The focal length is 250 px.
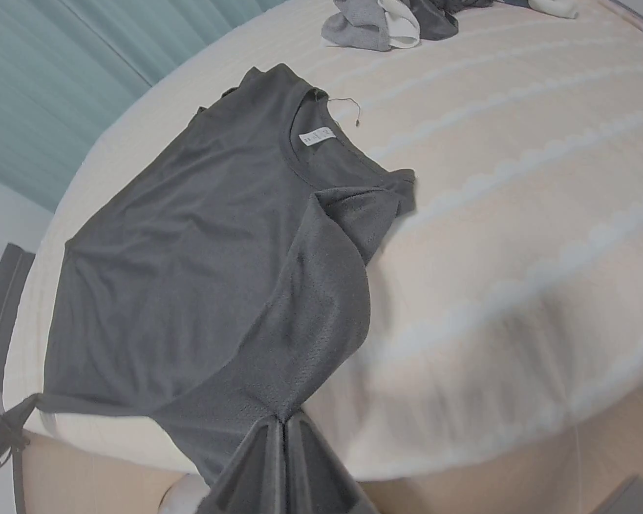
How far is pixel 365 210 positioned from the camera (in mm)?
175

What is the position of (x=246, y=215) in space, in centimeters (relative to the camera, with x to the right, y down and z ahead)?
(-6.8, -4.0, 22.8)

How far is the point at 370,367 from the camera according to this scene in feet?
0.462

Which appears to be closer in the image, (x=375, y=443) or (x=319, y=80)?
(x=375, y=443)

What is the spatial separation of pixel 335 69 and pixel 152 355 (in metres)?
0.424

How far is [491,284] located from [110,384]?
1.157ft

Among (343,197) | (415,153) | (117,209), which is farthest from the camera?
(117,209)

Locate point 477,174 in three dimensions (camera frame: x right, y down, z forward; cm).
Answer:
(11.9, -6.3, 17.8)

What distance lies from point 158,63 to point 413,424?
1.828m

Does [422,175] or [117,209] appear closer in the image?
[422,175]

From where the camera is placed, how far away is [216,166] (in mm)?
286

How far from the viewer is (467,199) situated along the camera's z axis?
0.172 m

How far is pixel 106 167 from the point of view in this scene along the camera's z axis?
591 millimetres

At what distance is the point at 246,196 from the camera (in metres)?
0.240

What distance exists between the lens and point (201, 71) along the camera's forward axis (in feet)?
2.116

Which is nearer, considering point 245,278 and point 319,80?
point 245,278

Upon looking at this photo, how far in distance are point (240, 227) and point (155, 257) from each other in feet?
0.411

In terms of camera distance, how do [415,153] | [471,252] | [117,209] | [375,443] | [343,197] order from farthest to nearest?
1. [117,209]
2. [415,153]
3. [343,197]
4. [471,252]
5. [375,443]

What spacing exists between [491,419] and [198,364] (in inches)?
7.98

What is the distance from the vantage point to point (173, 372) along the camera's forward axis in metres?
0.177

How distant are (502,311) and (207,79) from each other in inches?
30.08

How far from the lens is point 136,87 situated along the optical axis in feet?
3.716

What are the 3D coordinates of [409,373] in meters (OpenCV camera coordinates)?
(0.052, 0.064, 0.134)
